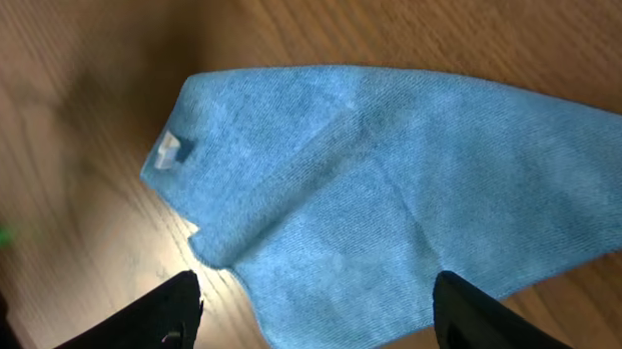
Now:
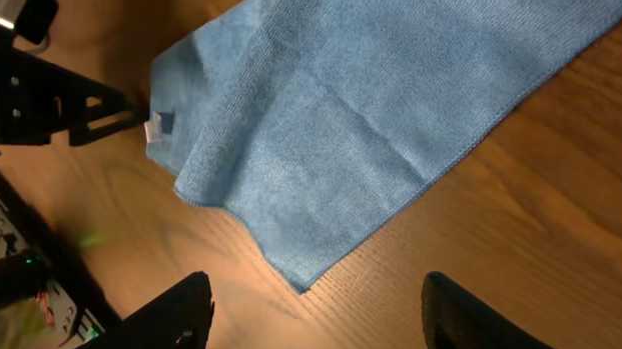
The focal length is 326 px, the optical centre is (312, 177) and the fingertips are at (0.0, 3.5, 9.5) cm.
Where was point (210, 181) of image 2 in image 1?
[237, 246]
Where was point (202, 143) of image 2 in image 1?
[246, 206]
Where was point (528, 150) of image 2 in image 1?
[561, 308]
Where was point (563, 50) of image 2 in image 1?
[620, 239]
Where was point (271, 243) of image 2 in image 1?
[277, 321]
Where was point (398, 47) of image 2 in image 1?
[478, 178]
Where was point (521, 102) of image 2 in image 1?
[573, 270]
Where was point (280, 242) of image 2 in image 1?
[289, 323]
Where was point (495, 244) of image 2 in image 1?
out of view
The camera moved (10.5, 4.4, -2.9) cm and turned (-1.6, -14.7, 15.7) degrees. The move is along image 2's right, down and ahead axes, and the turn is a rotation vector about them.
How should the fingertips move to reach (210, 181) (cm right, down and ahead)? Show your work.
Match in image 1: (237, 246)
Lens distortion: small
With the camera's turn undone = (237, 246) rotated by (1.6, 14.7, -15.7) degrees = (341, 241)
Disparity in x = 341 - 210 = 131 px
Pixels from centre = 341 - 312 = 29 px
Depth = (focal length * move right - pixels from centre * move ahead) / disparity = (326 * 10.5 - 29 * (-2.9)) / 131 = (3423 - (-84.1)) / 131 = 3507.1 / 131 = 26.8 cm
Right of the camera = (x - centre x) * depth / focal length = (210 - 312) * 26.8 / 326 = -8.4 cm
Down from the camera = (y - centre y) * depth / focal length = (181 - 177) * 26.8 / 326 = 0.3 cm
Offset = (right, down, depth) - fingertips = (-8.4, 0.3, 26.8) - (0.0, 3.5, 9.5) = (-8.4, -3.2, 17.3) cm
Between the fingers? no
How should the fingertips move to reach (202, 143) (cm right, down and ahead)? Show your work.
Match in image 1: (246, 206)
Lens distortion: small
With the camera's turn undone = (246, 206) rotated by (1.6, 14.7, -15.7) degrees = (338, 202)
Disparity in x = 338 - 202 = 136 px
Pixels from centre = 338 - 312 = 26 px
Depth = (focal length * move right - pixels from centre * move ahead) / disparity = (326 * 10.5 - 26 * (-2.9)) / 136 = (3423 - (-75.4)) / 136 = 3498.4 / 136 = 25.7 cm
Right of the camera = (x - centre x) * depth / focal length = (202 - 312) * 25.7 / 326 = -8.7 cm
Down from the camera = (y - centre y) * depth / focal length = (143 - 177) * 25.7 / 326 = -2.7 cm
Offset = (right, down, depth) - fingertips = (-8.7, -2.7, 25.7) - (0.0, 3.5, 9.5) = (-8.7, -6.2, 16.2) cm
Between the fingers? no
